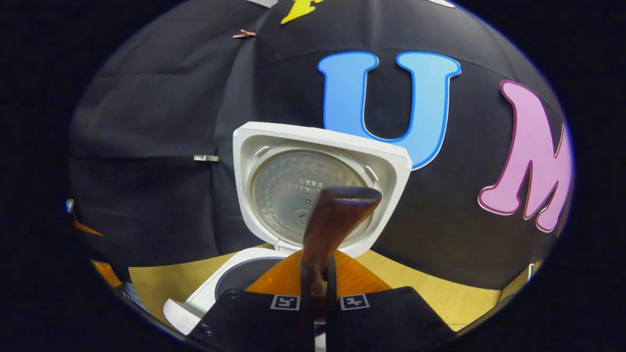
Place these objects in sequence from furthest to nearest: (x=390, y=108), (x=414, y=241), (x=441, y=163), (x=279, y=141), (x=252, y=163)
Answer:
(x=414, y=241)
(x=390, y=108)
(x=441, y=163)
(x=252, y=163)
(x=279, y=141)

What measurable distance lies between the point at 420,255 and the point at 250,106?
29.48 inches

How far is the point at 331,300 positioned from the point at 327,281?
0.068 ft

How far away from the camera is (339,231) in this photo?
8.6 cm

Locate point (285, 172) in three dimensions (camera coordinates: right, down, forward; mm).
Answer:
(-34, -5, 211)

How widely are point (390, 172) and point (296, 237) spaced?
185 mm

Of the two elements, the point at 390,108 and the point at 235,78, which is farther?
the point at 235,78

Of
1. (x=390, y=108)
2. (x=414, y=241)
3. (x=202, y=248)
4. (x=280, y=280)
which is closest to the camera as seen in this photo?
(x=280, y=280)

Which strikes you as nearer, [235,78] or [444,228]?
[444,228]

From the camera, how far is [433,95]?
0.724 ft

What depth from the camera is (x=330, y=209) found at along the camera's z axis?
0.261ft

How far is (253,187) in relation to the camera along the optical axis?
0.233 meters

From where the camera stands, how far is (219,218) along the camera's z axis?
28.93 inches

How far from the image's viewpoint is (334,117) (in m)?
0.364

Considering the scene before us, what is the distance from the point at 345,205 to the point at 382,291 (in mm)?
55

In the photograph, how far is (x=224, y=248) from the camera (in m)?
0.746

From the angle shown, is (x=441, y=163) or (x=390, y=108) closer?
(x=441, y=163)

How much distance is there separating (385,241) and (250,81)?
73.7 centimetres

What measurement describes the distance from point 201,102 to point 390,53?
2.086 ft

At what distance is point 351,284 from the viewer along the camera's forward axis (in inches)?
3.05

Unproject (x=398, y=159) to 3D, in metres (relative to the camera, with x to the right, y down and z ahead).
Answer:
(0.089, -0.020, 0.164)

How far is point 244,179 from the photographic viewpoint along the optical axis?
0.737 ft

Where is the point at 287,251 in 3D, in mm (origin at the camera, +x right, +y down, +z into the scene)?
(-43, 146, 267)
